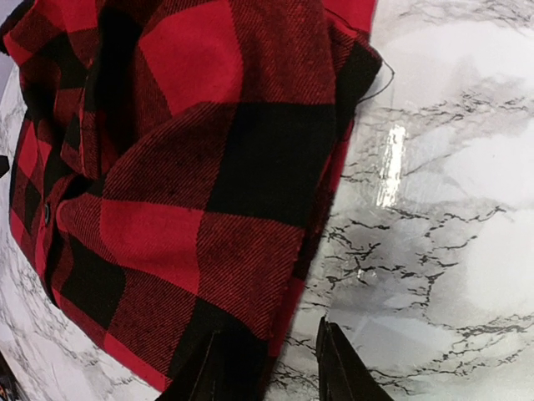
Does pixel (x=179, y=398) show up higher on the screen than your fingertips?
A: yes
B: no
B
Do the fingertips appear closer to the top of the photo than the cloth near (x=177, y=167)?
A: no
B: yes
A
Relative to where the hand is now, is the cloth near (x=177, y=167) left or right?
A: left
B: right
A
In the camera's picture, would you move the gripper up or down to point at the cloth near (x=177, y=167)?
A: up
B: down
A
